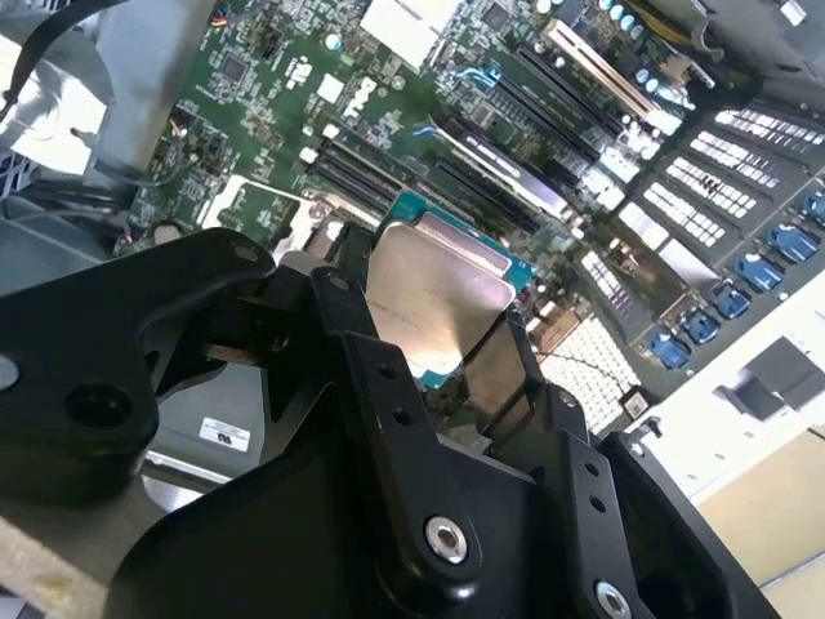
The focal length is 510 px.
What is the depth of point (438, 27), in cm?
29.5
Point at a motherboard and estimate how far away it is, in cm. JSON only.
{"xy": [322, 106], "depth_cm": 32.0}
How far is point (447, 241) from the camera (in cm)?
13.4
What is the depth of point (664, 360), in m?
0.29
